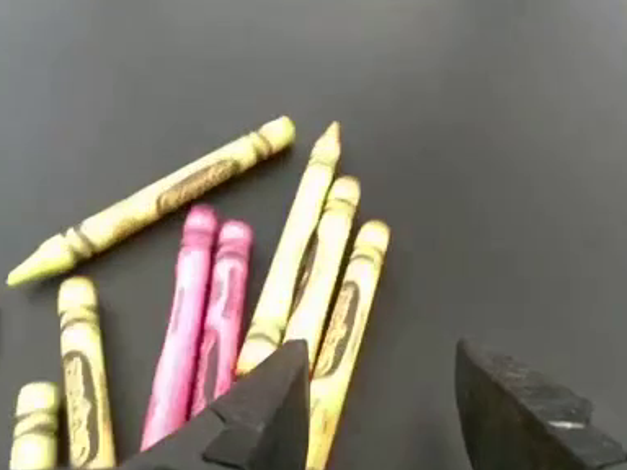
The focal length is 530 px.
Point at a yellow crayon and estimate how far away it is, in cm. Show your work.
Location: (123, 219)
Opposite edges: (6, 282), (292, 127)
Apparent span = sqrt((292 - 6)^2 + (282 - 127)^2) = 325 px
Actual span ≈ 9.3 cm
Distance from the camera = focal length * actual span / apparent span = 530 * 9.3 / 325 = 15.2 cm
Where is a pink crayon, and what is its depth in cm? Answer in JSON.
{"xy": [173, 379], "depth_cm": 12.0}
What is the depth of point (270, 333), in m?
0.127
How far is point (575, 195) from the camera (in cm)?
16.6
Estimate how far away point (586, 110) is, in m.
0.190
